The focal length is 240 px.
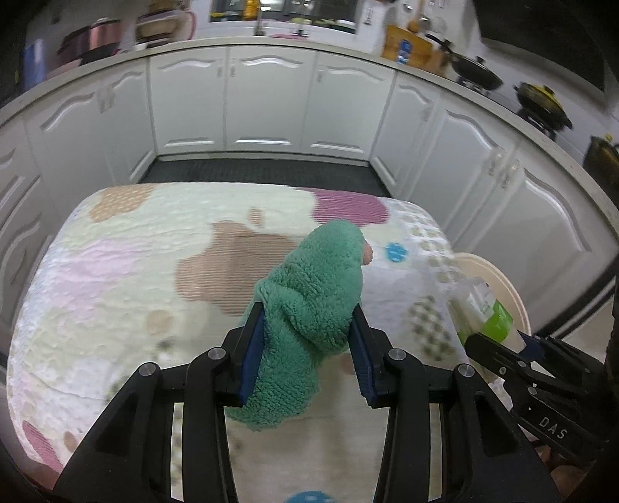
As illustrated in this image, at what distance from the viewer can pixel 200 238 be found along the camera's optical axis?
0.244 metres

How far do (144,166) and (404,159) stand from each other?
1.413m

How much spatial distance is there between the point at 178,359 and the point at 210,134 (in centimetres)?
137.7

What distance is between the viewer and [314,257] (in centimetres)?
11.4

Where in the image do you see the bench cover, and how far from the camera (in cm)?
(135, 271), 20.2 cm

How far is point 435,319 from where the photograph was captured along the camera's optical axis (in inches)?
8.66

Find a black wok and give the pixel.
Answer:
(477, 71)

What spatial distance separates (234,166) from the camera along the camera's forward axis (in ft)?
4.196

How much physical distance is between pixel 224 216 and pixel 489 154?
81.9cm

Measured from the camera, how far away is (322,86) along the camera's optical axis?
1.068 m

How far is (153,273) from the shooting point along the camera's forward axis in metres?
0.205

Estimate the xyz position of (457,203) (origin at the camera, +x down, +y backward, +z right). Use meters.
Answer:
(-0.189, -0.765, 0.575)

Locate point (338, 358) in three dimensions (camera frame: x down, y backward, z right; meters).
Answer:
(0.087, -0.184, 0.027)

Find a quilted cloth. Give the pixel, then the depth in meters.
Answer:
(162, 271), 0.208 meters

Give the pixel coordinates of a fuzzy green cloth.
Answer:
[314,302]

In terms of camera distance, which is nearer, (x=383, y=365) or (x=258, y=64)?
(x=383, y=365)

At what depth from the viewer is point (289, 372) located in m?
0.100

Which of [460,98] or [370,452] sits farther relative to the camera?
[460,98]

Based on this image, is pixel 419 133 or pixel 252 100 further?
pixel 252 100

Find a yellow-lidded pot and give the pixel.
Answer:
[541, 102]

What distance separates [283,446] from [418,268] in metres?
0.235

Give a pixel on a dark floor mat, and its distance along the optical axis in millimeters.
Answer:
[263, 172], 1280 millimeters

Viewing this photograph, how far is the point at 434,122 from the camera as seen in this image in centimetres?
81.9
